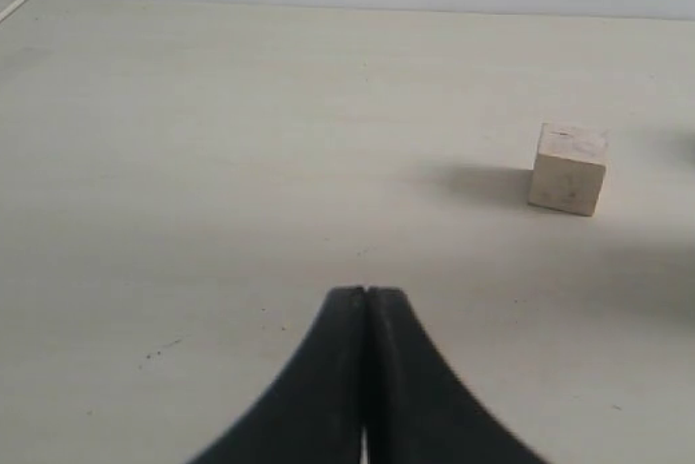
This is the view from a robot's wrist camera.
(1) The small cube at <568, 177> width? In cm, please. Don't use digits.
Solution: four centimetres
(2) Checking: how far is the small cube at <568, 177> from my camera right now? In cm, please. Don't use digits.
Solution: forty centimetres
